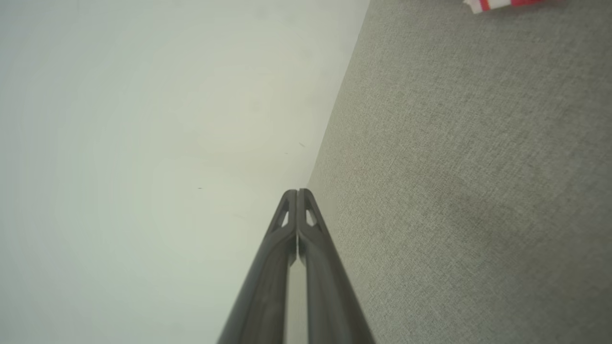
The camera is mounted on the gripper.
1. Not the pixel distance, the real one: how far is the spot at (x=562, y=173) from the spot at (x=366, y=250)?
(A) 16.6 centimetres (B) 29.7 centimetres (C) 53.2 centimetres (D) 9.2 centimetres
A
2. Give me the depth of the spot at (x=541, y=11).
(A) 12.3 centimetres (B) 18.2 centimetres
A
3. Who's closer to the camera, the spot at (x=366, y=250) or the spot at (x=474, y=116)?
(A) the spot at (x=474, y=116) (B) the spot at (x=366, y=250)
A
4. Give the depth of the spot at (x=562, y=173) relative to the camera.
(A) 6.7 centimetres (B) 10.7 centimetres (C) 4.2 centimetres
B
